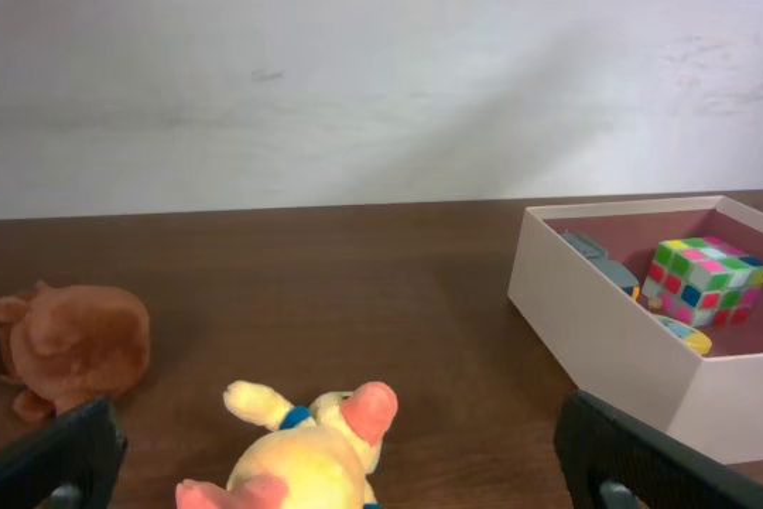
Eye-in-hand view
Relative to where the hand is now, is the cube at (704, 276) left or right?
Answer: Right!
How far are you from the plush at (69, 331)? Measure from the fingertips. Use centimeters.
Answer: Distance is 25.9 centimetres.
How much distance separates the camera from the cube at (704, 276) (centimeters)?
Answer: It's about 36.5 centimetres away.
